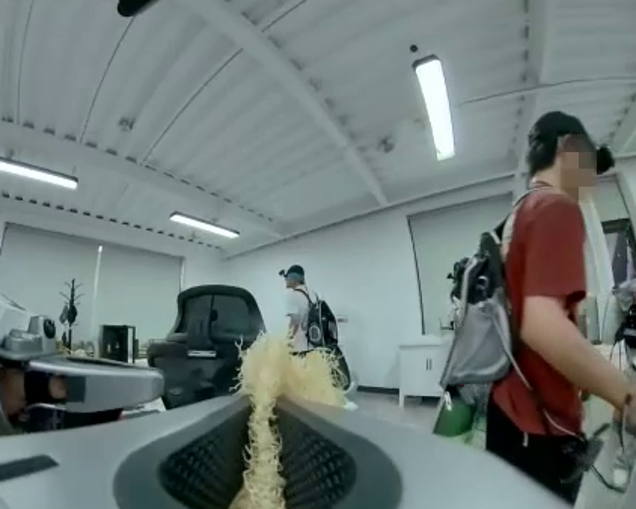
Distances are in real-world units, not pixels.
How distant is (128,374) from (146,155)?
8.951ft

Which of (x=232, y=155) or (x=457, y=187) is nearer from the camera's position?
(x=232, y=155)

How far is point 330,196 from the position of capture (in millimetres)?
3306

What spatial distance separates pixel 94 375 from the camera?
0.281 ft

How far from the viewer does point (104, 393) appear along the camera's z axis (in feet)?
0.284

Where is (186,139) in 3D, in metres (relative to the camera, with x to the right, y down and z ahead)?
(-1.225, -1.171, 1.891)

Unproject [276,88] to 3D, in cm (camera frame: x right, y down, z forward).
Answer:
(-27.3, -133.2, 161.5)

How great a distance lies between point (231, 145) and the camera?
211.9 centimetres

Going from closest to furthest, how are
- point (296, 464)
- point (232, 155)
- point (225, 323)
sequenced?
point (296, 464) < point (225, 323) < point (232, 155)

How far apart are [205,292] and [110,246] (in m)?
4.002

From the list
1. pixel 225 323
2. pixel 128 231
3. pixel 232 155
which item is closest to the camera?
pixel 225 323

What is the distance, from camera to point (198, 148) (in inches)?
80.64

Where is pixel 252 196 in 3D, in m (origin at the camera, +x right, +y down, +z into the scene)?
(-0.895, -0.831, 3.082)

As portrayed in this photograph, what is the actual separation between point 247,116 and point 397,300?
281.6 cm

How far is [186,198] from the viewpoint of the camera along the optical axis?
2.515 m

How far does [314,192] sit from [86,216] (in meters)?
3.713

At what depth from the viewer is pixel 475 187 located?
9.745ft

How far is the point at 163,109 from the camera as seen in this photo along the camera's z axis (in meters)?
1.503

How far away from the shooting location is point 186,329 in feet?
2.029

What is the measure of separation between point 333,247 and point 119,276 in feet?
12.386

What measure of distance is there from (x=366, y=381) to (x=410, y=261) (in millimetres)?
1786

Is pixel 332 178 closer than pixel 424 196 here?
Yes
